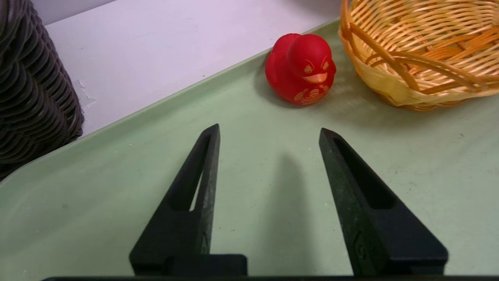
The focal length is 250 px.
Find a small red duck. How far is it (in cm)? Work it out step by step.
Location: (300, 70)
Edge pixels: (300, 34), (300, 105)
Size in pixels = 105 - 34 = 71 px
Real size: about 4.2 cm
Depth = focal length * real size / size in pixels = 250 * 4.2 / 71 = 14.8 cm
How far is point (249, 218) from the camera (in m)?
0.136
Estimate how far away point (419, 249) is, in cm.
7.0
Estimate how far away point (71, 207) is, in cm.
14.4
